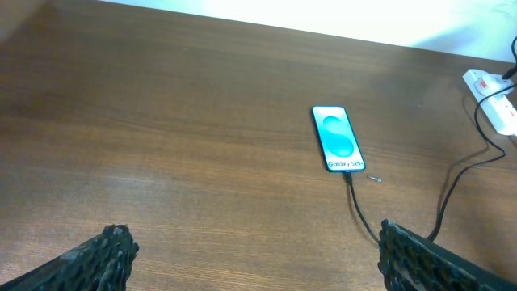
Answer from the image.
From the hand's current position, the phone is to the right.
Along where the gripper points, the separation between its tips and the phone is 39.2 centimetres.
